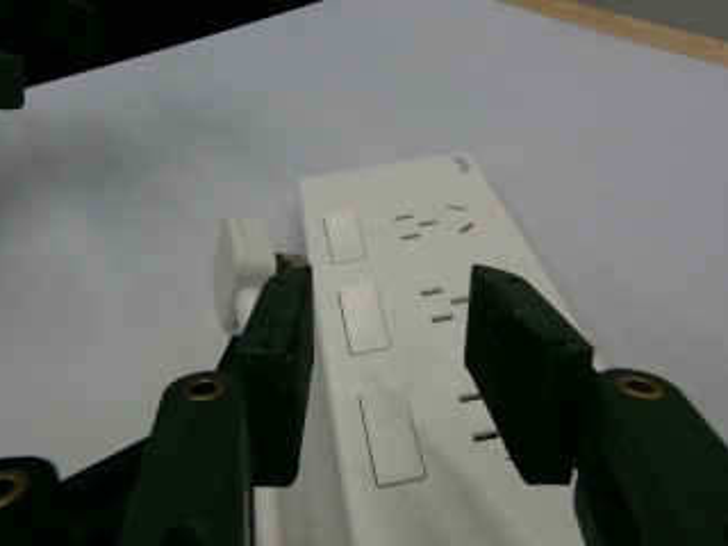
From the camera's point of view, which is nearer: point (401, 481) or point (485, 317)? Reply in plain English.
Between point (401, 481) and point (485, 317), the lens is nearest to point (485, 317).

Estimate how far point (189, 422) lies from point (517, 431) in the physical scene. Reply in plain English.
The real-world distance between point (517, 431) and point (189, 422) is approximately 2.0 inches.

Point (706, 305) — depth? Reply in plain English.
Seen from the camera, point (706, 305) lies at a depth of 7.7 inches.

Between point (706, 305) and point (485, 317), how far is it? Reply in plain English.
As the crow flies, point (485, 317) to point (706, 305) is 6.0 inches.

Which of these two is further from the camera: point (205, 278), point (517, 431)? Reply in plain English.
From the camera's viewpoint, the farther of point (205, 278) and point (517, 431) is point (205, 278).

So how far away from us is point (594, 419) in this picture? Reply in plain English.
In this image, the depth of point (594, 419) is roughly 2.6 inches.

